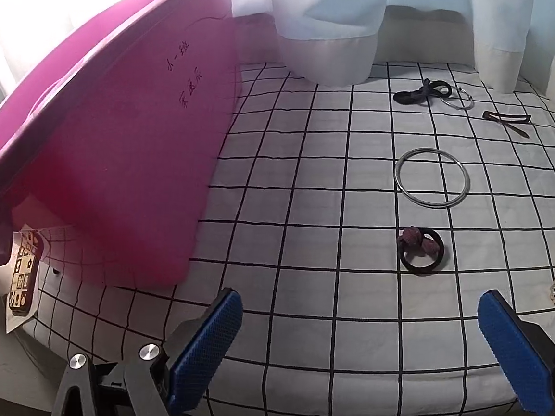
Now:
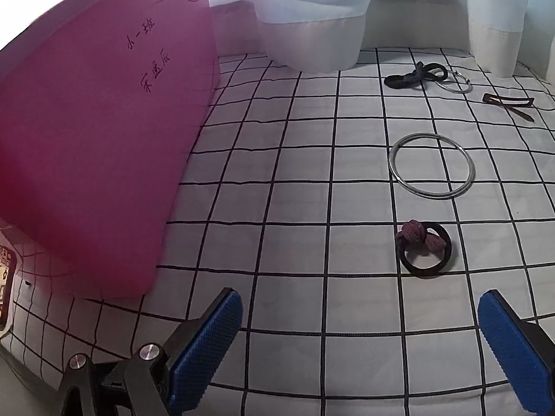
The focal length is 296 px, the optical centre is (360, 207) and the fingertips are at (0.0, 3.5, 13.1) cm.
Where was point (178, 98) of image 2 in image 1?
[208, 110]
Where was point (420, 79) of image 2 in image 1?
[426, 95]
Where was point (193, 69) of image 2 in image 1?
[218, 79]
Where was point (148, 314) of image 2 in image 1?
[180, 300]
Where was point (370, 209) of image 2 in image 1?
[376, 215]
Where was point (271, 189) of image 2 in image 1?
[292, 195]
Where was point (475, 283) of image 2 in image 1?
[463, 281]
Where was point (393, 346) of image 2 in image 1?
[391, 330]
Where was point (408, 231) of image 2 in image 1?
[408, 236]
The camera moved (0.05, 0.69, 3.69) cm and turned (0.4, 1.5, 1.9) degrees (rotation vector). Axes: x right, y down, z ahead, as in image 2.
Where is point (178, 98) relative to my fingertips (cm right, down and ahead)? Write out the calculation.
Match in image 1: (208, 110)
Lens distortion: too large to triangulate
Depth by eye: about 20.2 cm
Right of the camera: about -15.4 cm
Down from the camera: about -9.2 cm
Offset = (right, down, depth) - fingertips = (-15.4, -9.2, 20.2) - (0.0, 3.5, 13.1) = (-15.4, -12.7, 7.1) cm
Between the fingers? no
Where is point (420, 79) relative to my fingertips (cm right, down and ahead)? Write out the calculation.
Match in image 1: (426, 95)
Lens distortion: too large to triangulate
Depth by eye: about 30.1 cm
Right of the camera: about 6.6 cm
Down from the camera: about -14.2 cm
Offset = (right, down, depth) - fingertips = (6.6, -14.2, 30.1) - (0.0, 3.5, 13.1) = (6.6, -17.7, 17.0) cm
Between the fingers? no
